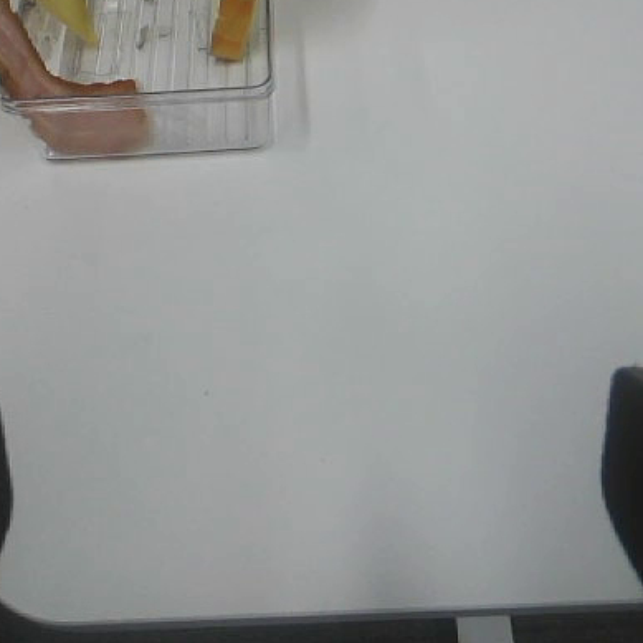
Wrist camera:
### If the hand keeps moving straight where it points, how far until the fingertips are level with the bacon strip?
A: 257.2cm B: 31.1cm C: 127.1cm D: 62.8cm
B

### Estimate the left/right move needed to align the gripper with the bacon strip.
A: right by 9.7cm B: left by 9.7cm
B

